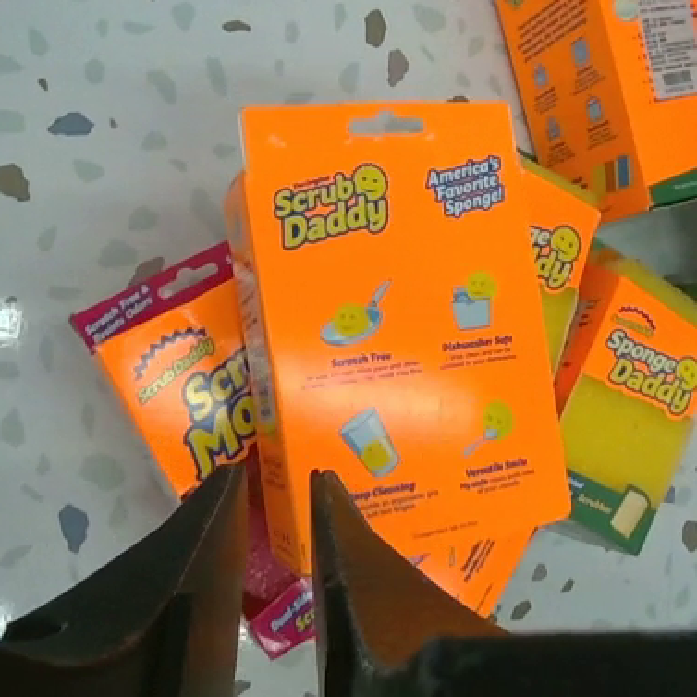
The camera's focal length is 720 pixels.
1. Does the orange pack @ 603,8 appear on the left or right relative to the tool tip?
Right!
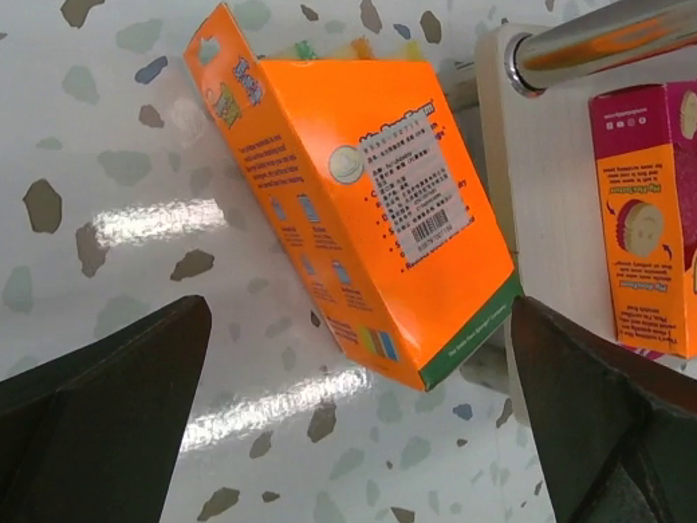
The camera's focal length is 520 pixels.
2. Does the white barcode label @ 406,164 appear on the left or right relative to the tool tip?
Right!
